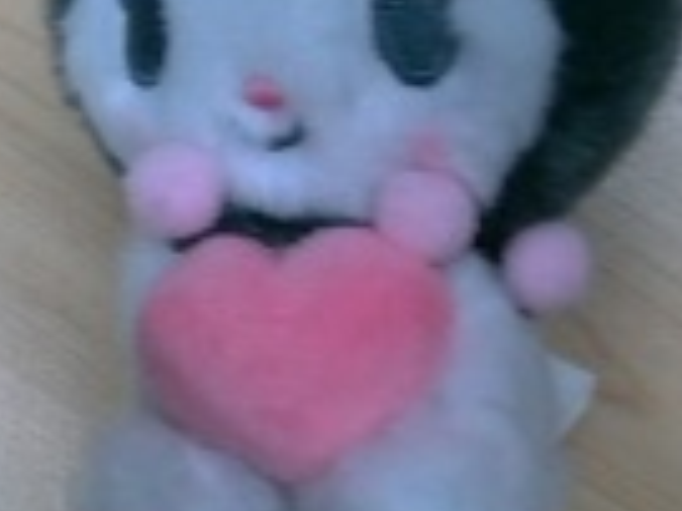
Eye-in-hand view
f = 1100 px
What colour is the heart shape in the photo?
Pink
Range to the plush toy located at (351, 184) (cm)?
11.2
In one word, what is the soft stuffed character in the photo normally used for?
Play
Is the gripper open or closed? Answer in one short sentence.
The gripper isn't visible in the photo, so its state can't be told.
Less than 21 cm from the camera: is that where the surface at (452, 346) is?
Yes.
